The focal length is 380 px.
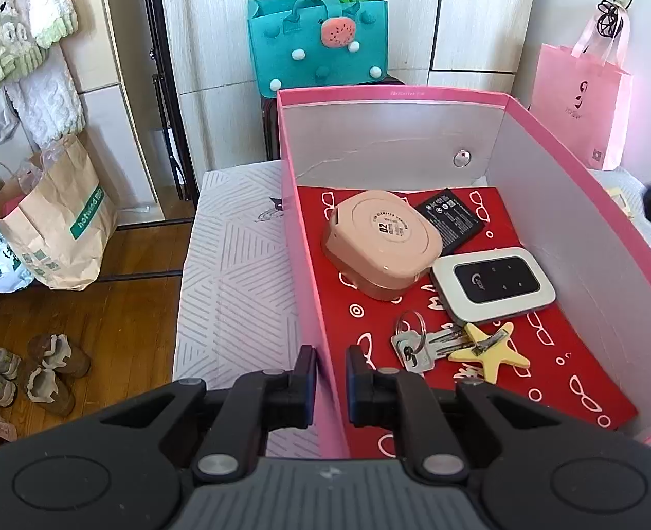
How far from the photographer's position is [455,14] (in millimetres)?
888

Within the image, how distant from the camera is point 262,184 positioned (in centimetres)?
35.8

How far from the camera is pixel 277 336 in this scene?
250mm

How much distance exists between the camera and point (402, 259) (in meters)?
0.247

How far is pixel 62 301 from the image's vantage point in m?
1.043

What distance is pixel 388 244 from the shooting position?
0.823 ft

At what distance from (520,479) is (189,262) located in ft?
0.922

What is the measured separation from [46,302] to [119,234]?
365mm

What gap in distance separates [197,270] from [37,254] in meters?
0.779

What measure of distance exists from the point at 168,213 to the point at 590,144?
52.69 inches

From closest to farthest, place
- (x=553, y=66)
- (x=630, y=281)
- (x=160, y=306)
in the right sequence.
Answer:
(x=630, y=281), (x=553, y=66), (x=160, y=306)

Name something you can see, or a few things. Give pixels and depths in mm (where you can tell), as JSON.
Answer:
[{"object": "round peach-coloured plastic case", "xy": [381, 244], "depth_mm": 249}, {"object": "open pink cardboard box", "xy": [600, 193], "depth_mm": 211}, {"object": "yellow star-shaped charm", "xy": [489, 350], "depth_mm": 227}, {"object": "teal felt tote bag", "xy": [317, 41], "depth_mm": 703}, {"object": "ring", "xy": [417, 340]}, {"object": "pale patterned bed cover", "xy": [230, 275], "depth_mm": 283}]

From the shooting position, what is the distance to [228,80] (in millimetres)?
891

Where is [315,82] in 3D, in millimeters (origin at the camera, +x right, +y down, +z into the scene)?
(-22, -402, 785)

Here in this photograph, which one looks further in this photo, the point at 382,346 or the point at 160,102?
the point at 160,102

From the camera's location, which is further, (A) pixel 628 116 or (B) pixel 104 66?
(B) pixel 104 66

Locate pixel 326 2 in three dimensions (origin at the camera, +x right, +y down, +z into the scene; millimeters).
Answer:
(1, -536, 659)

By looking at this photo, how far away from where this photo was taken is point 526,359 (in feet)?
0.714
